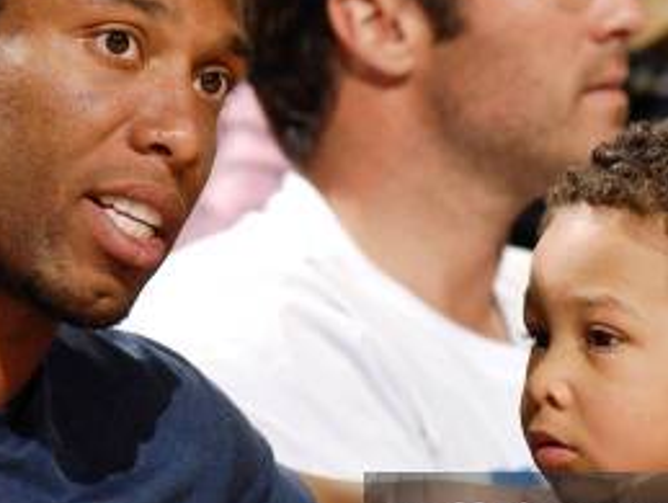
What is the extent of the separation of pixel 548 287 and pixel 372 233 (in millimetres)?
1864

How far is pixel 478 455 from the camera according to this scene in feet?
19.7

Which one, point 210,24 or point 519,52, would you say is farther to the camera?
point 519,52

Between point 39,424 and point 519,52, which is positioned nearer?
point 39,424

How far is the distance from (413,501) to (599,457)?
0.49 m

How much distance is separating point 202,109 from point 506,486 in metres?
0.68

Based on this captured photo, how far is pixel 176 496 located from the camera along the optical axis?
15.3 feet

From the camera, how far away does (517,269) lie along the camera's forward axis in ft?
22.2

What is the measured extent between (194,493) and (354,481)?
595 mm

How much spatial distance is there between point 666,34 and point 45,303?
322 centimetres

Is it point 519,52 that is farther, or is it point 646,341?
point 519,52

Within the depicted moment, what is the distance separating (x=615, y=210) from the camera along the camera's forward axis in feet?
15.3

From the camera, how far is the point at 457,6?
658 centimetres

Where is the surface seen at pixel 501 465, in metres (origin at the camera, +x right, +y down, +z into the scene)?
(0.17, 0.22, 5.99)

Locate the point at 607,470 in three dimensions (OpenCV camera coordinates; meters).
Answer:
(0.22, 0.17, 4.60)

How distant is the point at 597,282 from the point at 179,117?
391mm

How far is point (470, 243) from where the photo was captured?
654cm

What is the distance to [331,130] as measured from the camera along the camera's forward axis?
6716 mm

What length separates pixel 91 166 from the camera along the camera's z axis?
4.39 meters

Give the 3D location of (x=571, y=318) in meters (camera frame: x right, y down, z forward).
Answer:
(0.19, 0.05, 4.65)

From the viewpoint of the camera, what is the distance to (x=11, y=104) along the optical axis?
440cm
